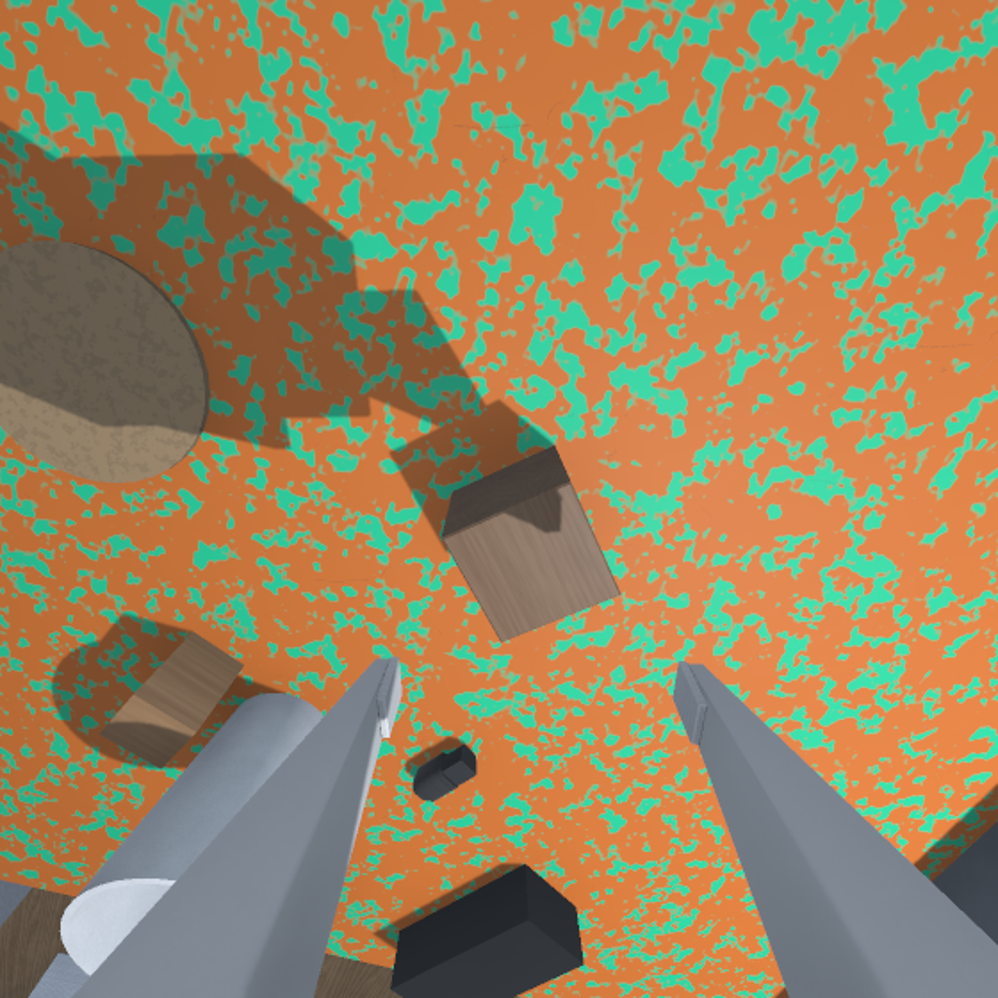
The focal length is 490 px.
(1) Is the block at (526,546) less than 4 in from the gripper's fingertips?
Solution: yep
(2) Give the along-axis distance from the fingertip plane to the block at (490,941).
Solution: approximately 3.1 in
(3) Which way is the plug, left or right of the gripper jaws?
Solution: left
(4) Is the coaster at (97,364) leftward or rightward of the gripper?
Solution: left
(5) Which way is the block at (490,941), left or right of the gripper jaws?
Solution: left
